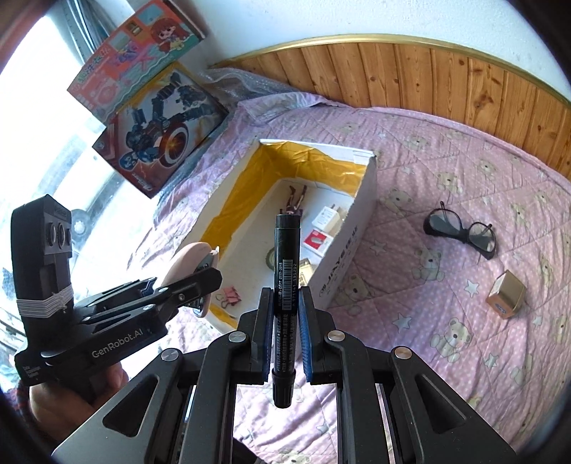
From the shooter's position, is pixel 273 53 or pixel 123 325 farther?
pixel 273 53

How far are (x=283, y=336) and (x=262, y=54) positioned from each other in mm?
797

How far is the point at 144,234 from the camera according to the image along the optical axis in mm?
608

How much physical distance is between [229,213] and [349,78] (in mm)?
502

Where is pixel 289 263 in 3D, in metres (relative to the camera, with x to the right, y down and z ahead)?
(0.004, 0.015, 0.118)

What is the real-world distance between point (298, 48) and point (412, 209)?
55.2 centimetres

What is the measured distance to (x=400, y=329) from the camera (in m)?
0.261

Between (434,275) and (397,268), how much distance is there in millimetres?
65

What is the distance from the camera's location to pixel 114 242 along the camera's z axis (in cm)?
68.8

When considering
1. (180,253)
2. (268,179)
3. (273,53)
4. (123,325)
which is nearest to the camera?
(123,325)

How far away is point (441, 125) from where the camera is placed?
1.332 ft

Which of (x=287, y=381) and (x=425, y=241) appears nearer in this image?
(x=287, y=381)

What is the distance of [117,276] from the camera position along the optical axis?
0.574 m

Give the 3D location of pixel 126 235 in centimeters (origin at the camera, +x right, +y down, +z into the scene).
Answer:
(-57.1, -0.4, 65.6)

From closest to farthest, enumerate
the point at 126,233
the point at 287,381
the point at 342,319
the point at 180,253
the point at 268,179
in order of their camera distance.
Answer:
the point at 287,381 < the point at 180,253 < the point at 342,319 < the point at 268,179 < the point at 126,233

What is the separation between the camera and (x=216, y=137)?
0.709 meters

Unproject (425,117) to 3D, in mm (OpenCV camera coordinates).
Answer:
(375, -312, 425)

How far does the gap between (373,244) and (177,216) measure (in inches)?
20.47

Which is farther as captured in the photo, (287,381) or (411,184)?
(411,184)

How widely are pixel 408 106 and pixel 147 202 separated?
0.887 metres

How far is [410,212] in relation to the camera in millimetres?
343

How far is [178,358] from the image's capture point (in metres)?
0.065

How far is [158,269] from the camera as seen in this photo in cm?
50.8
